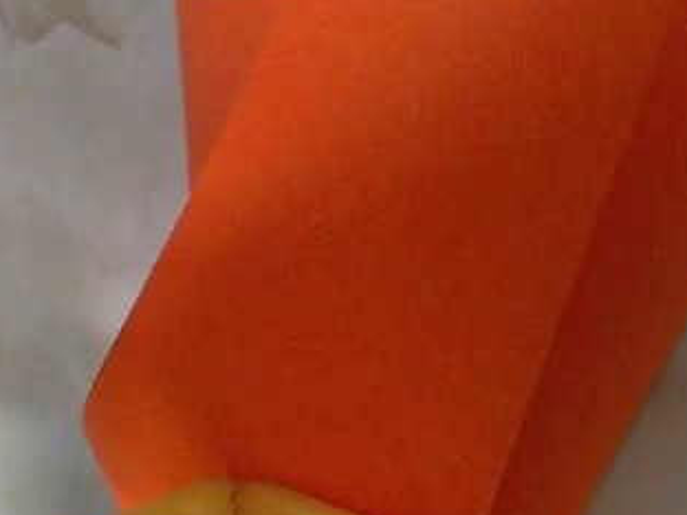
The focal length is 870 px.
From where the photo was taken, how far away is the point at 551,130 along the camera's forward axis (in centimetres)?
7.6

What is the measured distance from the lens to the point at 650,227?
3.12 inches

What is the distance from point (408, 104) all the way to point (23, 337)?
0.411 ft

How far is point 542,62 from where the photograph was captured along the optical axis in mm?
75

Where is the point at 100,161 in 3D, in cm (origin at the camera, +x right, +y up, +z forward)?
(-4.1, 1.6, 14.0)

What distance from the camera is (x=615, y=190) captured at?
79 millimetres

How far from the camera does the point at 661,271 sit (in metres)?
0.080

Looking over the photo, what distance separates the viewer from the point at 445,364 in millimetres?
82

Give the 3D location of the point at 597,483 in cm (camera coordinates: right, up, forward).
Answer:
(2.5, -2.2, 9.1)

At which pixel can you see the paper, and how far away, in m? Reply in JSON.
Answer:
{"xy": [448, 170], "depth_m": 0.079}

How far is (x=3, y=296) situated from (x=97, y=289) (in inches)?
1.60

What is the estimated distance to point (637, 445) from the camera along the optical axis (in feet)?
0.289

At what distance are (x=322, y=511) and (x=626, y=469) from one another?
0.098ft

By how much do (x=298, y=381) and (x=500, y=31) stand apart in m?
0.037

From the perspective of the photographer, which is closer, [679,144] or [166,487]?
[679,144]

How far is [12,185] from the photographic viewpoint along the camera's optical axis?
16.4 centimetres
